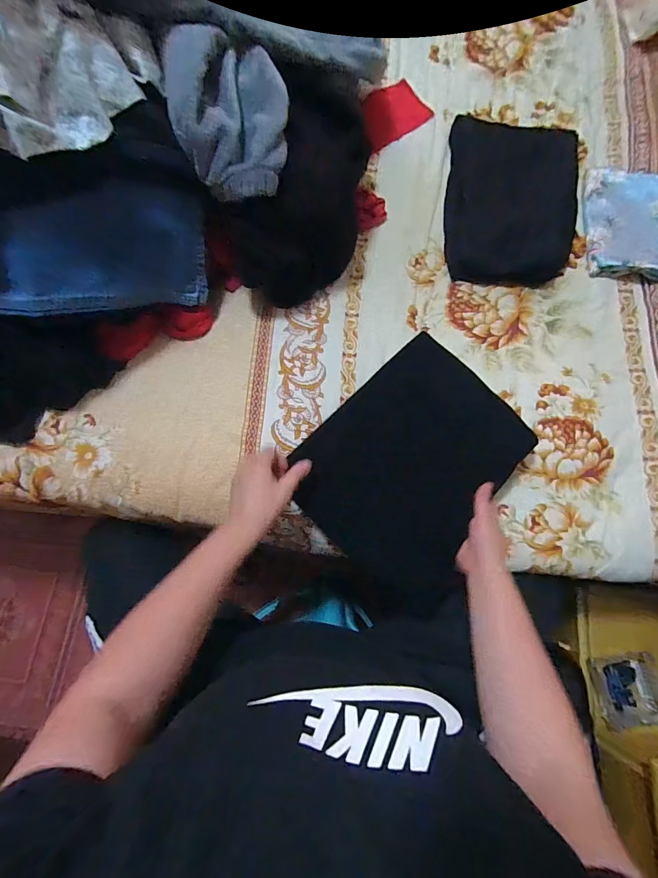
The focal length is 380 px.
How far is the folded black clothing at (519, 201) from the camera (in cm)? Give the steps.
Endpoints: (511, 125), (511, 286)
Actual span ≈ 28.9 cm
Span in pixels = 286 - 125 = 161 px
Distance from the camera = focal length × actual span / span in pixels = 380 × 28.9 / 161 = 68.2 cm
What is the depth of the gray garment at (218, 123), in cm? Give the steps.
Endpoints: (202, 23), (235, 202)
Actual span ≈ 22.6 cm
Span in pixels = √((235 - 202)² + (202 - 23)²) = 182 px
Distance from the camera = focal length × actual span / span in pixels = 380 × 22.6 / 182 = 47.2 cm
